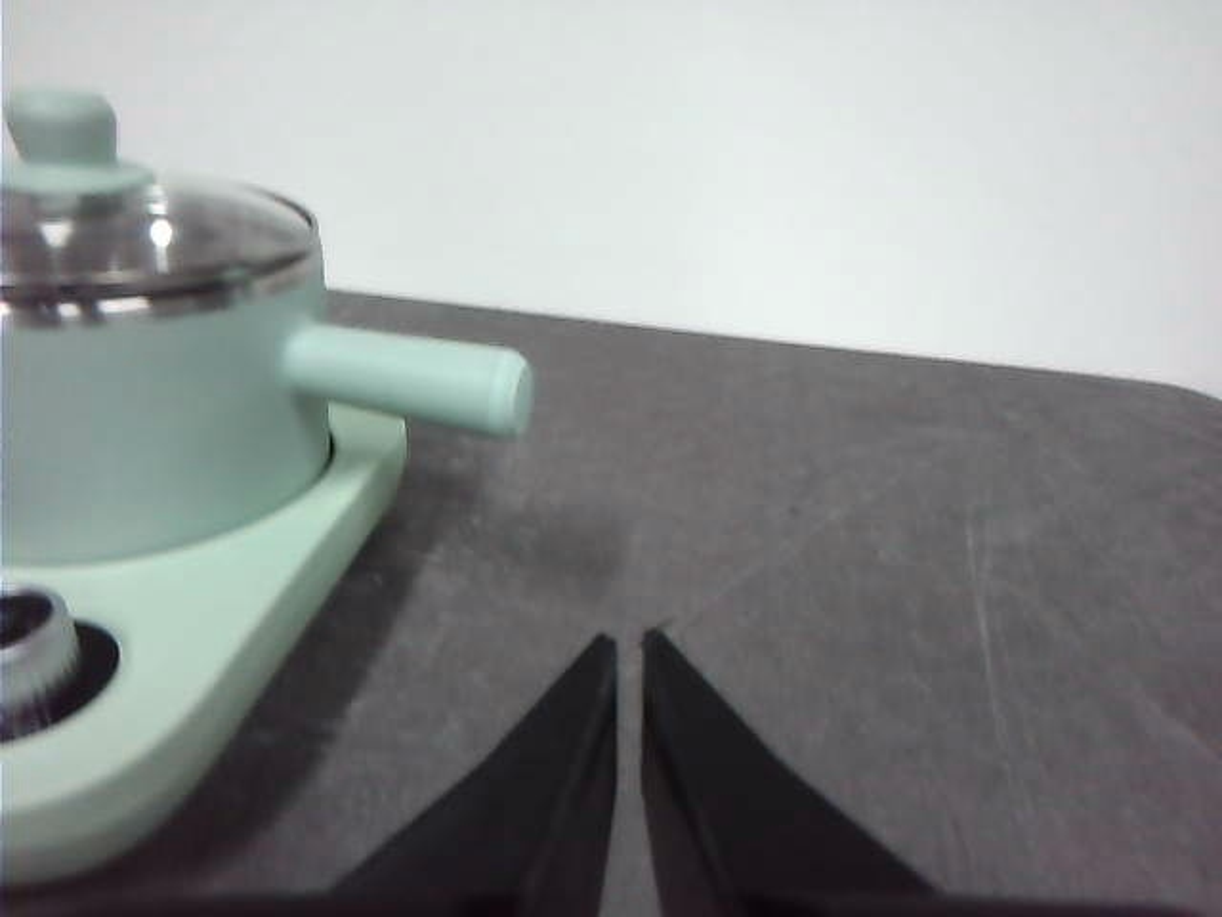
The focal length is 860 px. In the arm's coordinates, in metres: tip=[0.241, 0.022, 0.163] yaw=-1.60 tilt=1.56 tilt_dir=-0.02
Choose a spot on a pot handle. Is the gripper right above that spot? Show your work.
Pot handle: pixel (472, 386)
Spot straight below the gripper: below the image
Gap right in the image ≈ -0.053 m
Gap up in the image ≈ 0.176 m
Image right, in the arm's axes = (cos(yaw), sin(yaw)) = (cos(-1.60), sin(-1.60)) = (-0.029, -1.000)
Image up, in the arm's axes = (-sin(yaw), cos(yaw)) = (1.000, -0.029)
Move = gap right × image right + gap up × image up = -0.053 × (-0.029, -1.000) + 0.176 × (1.000, -0.029) = (0.178, 0.048) m
Goal = tip + move = (0.241, 0.022) + (0.178, 0.048) = (0.419, 0.070) m
Distance to move = √(0.178² + 0.048²) = 0.184 m
Lined up (within 0.02 m)? 0.184 ≥ 0.02, so no
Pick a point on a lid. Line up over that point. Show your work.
Lid: pixel (100, 228)
Spot straight below the gripper: below the image
Gap right in the image ≈ -0.164 m
Gap up in the image ≈ 0.169 m
Image right, in the arm's axes = (cos(yaw), sin(yaw)) = (cos(-1.60), sin(-1.60)) = (-0.029, -1.000)
Image up, in the arm's axes = (-sin(yaw), cos(yaw)) = (1.000, -0.029)
Move = gap right × image right + gap up × image up = -0.164 × (-0.029, -1.000) + 0.169 × (1.000, -0.029) = (0.174, 0.159) m
Goal = tip + move = (0.241, 0.022) + (0.174, 0.159) = (0.415, 0.181) m
Distance to move = √(0.174² + 0.159²) = 0.236 m
Lined up before the move (within 0.02 m)? 0.236 ≥ 0.02, so no
